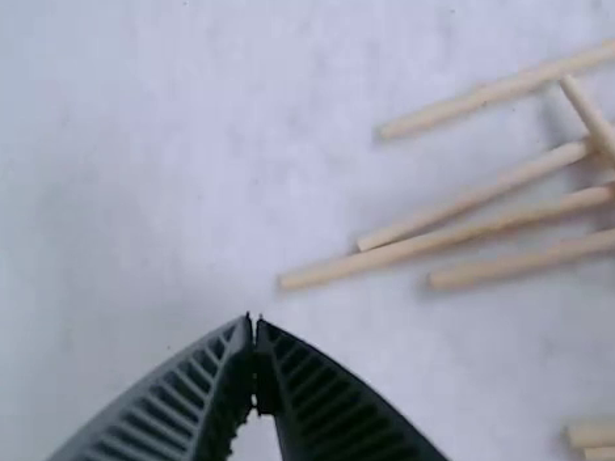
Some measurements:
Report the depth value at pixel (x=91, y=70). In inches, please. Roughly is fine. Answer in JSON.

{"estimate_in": 8}

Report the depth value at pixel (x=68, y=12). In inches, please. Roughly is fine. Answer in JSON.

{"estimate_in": 9}

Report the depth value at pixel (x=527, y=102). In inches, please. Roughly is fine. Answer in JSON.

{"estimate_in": 7}

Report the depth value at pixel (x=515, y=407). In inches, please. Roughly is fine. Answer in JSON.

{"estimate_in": 6}

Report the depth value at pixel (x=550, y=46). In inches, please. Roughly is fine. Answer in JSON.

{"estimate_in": 7}

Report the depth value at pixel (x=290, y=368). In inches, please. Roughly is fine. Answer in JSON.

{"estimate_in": 5}

